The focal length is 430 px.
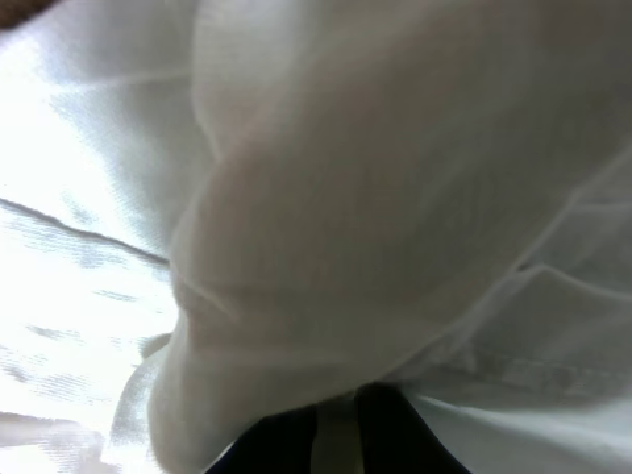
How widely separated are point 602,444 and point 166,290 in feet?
0.373

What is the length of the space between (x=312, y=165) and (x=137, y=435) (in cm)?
9.0

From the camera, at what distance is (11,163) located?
3.09 inches

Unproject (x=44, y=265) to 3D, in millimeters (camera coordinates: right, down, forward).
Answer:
(-56, 6, 90)

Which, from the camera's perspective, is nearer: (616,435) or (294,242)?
(294,242)

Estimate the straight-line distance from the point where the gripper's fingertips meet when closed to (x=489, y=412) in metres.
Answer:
0.038

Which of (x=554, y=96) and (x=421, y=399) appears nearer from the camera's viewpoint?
(x=554, y=96)

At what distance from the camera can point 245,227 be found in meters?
0.079

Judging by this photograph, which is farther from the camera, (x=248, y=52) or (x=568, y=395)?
(x=568, y=395)

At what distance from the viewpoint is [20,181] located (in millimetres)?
81

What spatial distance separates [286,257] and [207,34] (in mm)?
40

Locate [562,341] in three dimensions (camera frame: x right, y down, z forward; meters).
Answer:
(0.053, 0.022, 0.088)

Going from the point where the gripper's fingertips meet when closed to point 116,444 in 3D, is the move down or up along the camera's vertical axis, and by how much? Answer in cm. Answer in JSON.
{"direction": "down", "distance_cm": 2.3}

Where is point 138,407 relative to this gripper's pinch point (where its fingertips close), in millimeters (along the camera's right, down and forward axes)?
(-49, 10, 15)

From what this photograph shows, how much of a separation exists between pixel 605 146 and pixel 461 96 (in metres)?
0.027

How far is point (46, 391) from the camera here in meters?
0.111

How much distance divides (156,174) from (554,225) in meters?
0.073

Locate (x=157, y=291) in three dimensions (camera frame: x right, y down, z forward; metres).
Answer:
(-0.033, 0.012, 0.092)

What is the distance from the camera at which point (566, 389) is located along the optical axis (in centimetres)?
9.3

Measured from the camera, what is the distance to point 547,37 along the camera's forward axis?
0.062 m

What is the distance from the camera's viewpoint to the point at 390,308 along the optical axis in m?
0.086

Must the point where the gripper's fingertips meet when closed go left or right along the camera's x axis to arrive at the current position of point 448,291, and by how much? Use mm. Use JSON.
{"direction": "right", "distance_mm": 22}

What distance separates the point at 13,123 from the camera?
74 millimetres

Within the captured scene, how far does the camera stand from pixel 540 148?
7.1 centimetres
